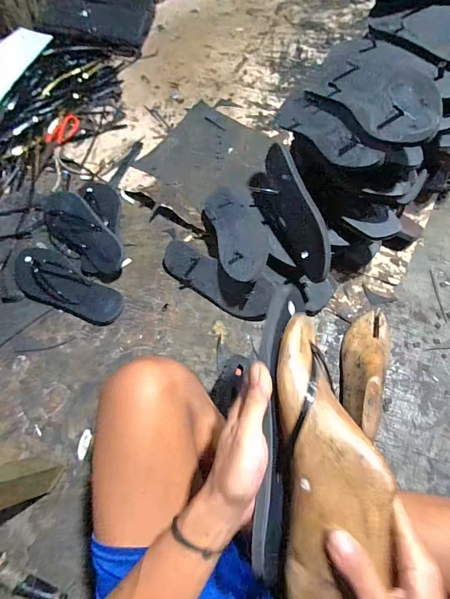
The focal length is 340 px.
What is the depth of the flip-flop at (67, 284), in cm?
69.2
